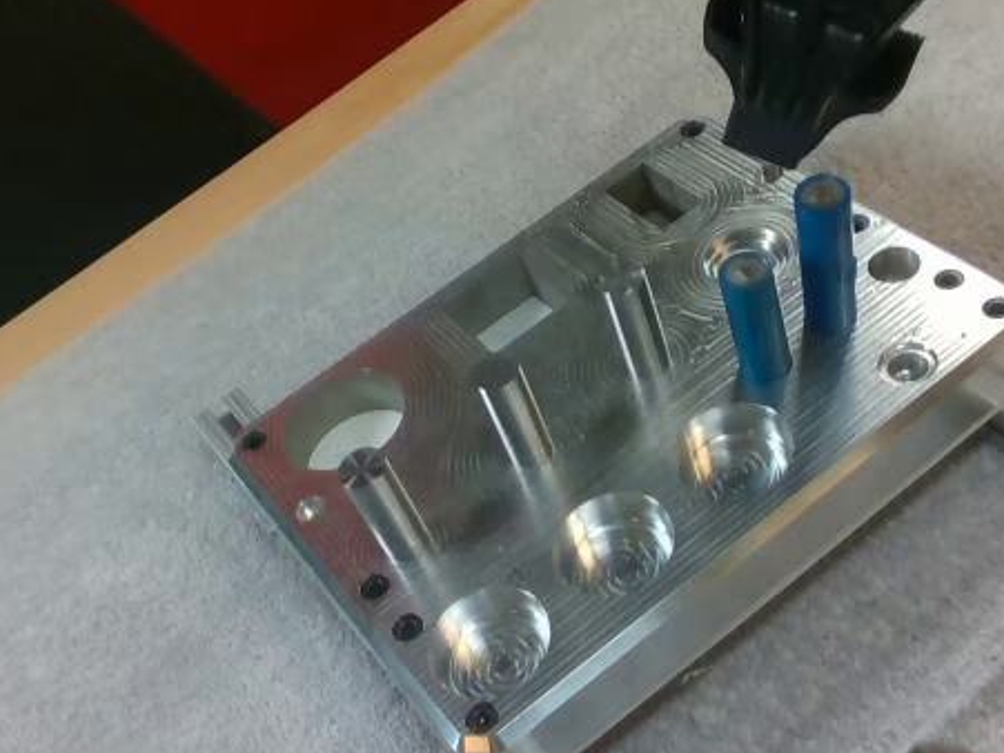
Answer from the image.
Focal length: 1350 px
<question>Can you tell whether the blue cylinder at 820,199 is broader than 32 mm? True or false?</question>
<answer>false</answer>
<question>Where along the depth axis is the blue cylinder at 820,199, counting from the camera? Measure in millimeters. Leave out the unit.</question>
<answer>422</answer>
